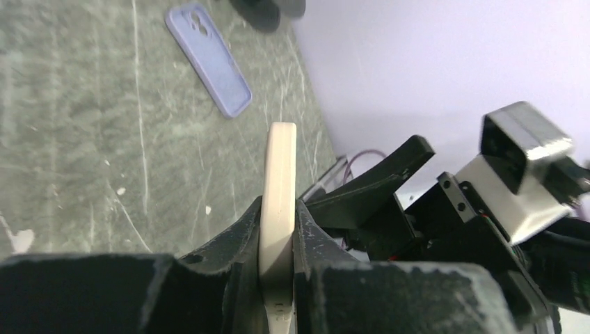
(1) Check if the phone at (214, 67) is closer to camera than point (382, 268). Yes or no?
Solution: No.
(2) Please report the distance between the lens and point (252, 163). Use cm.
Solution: 45.8
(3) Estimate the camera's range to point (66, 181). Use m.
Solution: 0.244
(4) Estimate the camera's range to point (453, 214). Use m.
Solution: 0.212
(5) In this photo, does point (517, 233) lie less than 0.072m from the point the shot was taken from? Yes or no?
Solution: No.
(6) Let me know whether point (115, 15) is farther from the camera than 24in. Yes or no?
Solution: No.
